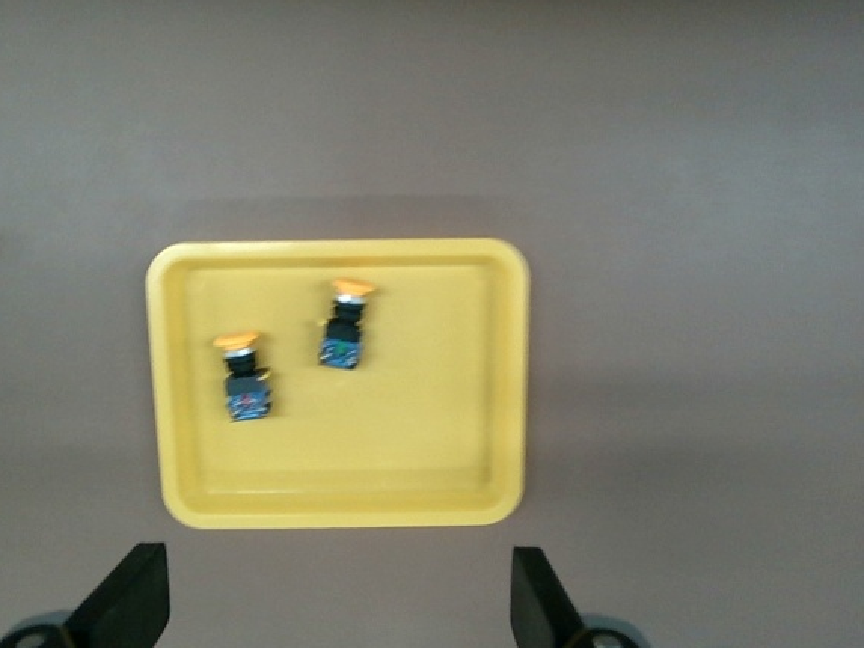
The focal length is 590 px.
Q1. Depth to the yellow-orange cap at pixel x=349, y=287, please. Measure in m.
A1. about 0.524 m

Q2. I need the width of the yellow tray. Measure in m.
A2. about 0.335 m

